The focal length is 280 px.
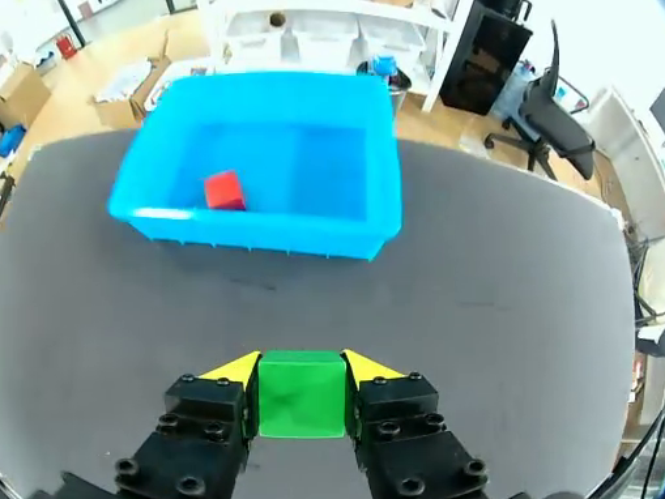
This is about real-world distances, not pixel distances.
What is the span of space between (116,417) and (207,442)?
9.28 inches

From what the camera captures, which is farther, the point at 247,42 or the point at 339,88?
the point at 247,42

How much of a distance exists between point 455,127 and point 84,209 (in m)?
1.55

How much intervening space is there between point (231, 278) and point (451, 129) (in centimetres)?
142.5

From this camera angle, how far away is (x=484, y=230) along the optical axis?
0.857 feet

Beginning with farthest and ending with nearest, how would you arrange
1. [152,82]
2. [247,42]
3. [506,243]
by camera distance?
[152,82], [247,42], [506,243]

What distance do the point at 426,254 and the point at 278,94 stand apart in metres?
0.21

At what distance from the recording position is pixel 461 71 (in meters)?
1.14

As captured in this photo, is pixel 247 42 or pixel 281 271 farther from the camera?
pixel 247 42

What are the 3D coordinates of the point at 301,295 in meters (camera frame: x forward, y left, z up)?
(0.227, 0.026, -0.038)

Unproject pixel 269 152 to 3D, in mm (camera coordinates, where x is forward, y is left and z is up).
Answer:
(271, 64, 102)

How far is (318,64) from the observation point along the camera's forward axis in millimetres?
1121

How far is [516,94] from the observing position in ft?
3.84

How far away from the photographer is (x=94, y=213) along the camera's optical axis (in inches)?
9.32

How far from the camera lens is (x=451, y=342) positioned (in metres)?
0.22

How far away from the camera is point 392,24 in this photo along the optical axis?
3.393 feet

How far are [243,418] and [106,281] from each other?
25.0cm

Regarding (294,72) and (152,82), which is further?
(152,82)

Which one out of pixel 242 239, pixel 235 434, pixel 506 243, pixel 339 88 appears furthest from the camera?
pixel 506 243

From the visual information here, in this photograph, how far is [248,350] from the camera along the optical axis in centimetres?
20.8

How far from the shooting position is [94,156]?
267 millimetres

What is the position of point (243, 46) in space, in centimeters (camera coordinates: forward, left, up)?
(100.4, 40.1, 97.5)

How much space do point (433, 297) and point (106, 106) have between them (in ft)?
5.39
